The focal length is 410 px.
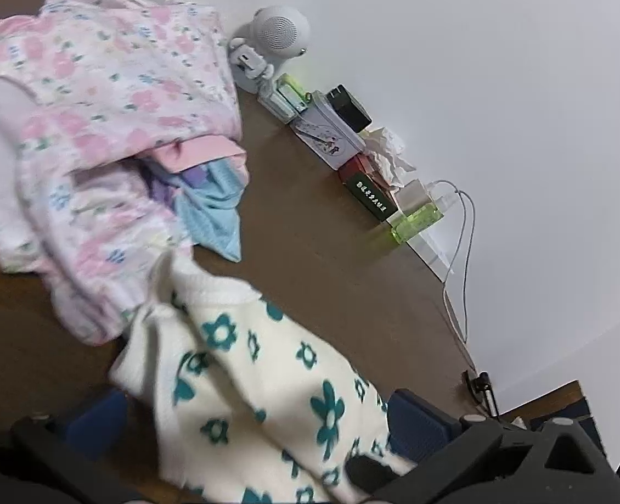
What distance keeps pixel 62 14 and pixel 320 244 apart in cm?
30.5

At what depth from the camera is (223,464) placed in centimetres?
14.6

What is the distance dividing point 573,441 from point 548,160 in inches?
31.08

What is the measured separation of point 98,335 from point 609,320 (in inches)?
55.66

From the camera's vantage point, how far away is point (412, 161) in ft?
2.292

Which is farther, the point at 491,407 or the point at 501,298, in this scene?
the point at 501,298

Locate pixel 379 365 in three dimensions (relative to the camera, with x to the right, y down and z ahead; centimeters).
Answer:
(6.4, 10.0, 35.3)

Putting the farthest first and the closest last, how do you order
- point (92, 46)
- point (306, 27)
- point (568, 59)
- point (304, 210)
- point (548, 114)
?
point (548, 114), point (568, 59), point (306, 27), point (304, 210), point (92, 46)

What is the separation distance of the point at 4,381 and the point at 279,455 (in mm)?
116

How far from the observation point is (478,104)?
2.075ft

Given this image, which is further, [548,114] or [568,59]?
[548,114]

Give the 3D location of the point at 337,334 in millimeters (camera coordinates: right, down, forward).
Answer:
(22, 65, 322)

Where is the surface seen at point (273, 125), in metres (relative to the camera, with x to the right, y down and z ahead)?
(-0.045, -0.169, 0.525)

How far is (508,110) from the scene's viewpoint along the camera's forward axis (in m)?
0.639

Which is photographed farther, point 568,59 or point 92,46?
point 568,59

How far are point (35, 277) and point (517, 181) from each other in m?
0.806

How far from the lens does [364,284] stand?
0.432 metres

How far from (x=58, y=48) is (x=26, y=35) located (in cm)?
2.2

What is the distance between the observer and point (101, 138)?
6.44 inches

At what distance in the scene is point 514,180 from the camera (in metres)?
0.731

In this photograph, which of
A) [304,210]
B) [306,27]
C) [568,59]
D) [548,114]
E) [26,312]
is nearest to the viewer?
[26,312]

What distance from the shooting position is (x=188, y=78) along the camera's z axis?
26.7 cm

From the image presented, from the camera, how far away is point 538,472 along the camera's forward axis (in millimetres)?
63
